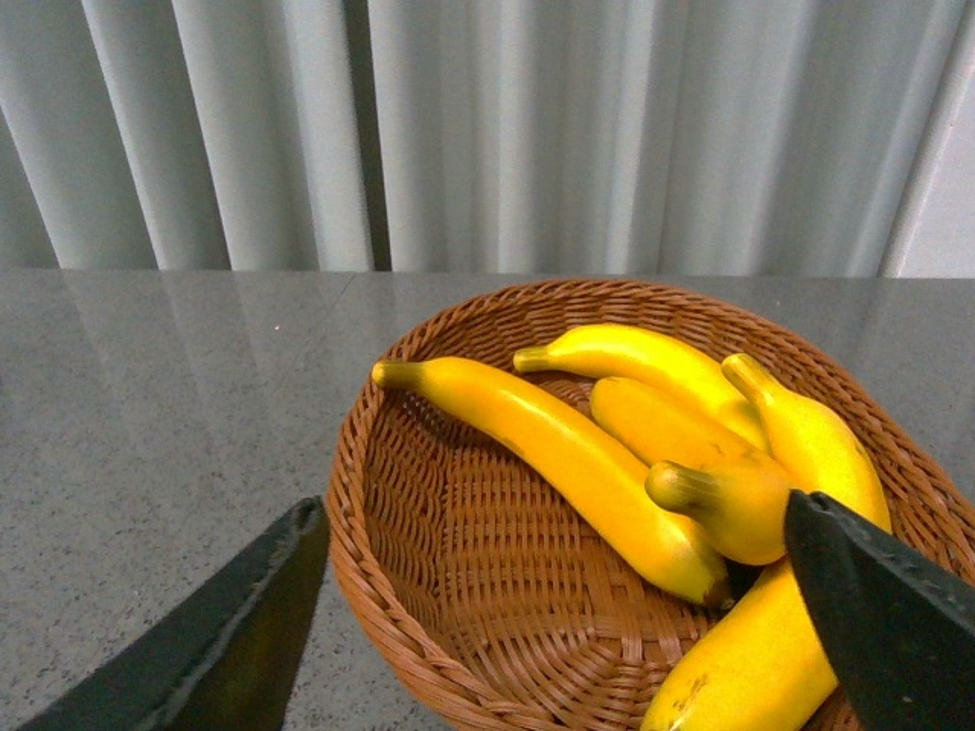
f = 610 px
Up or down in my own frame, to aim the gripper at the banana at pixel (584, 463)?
Move the gripper down.
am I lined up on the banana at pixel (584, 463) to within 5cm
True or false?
False
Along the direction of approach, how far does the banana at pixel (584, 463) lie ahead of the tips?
It's 6.1in.
